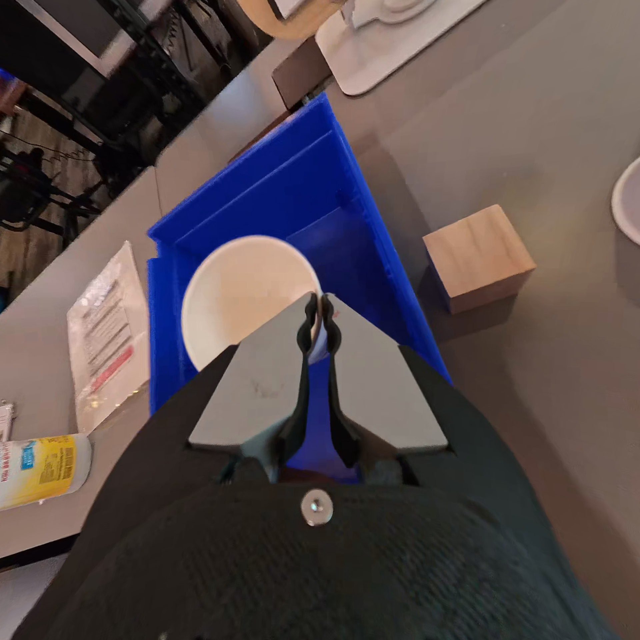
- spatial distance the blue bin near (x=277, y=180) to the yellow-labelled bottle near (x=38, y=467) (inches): 18.8
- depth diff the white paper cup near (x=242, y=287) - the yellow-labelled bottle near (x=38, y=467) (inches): -7.4
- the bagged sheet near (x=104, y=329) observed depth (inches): 18.6
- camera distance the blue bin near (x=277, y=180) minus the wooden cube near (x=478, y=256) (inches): 2.9
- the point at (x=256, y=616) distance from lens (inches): 1.5
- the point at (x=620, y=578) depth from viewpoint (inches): 6.0
